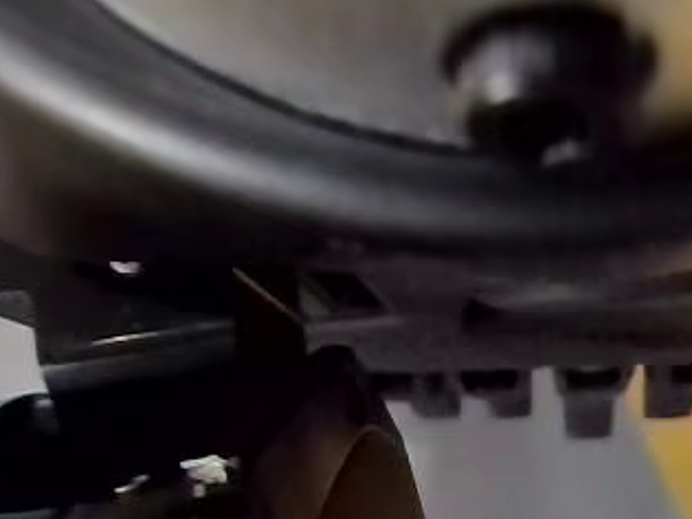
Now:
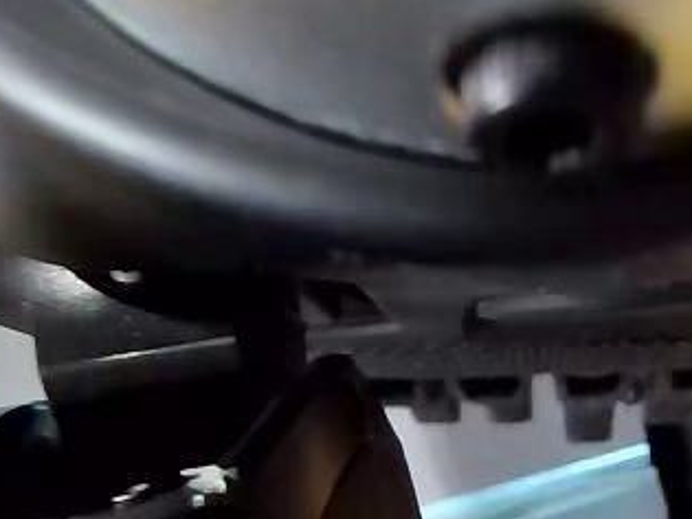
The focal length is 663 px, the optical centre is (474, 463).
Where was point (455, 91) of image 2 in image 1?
moved
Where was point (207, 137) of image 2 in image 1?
moved
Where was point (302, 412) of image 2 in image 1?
on the gripper
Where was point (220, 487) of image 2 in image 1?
moved
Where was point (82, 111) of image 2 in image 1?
moved
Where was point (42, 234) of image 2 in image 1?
on the gripper
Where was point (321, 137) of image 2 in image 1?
moved
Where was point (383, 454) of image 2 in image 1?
on the gripper
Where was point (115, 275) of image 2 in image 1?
on the gripper
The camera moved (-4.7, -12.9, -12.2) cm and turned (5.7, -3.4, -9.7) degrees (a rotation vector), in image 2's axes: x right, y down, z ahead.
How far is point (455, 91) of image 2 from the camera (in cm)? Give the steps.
In image 1: it moved, so can't triangulate
Estimated depth ≈ 5.2 cm
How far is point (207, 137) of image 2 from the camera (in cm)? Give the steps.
In image 1: it moved, so can't triangulate
Estimated depth ≈ 5.3 cm
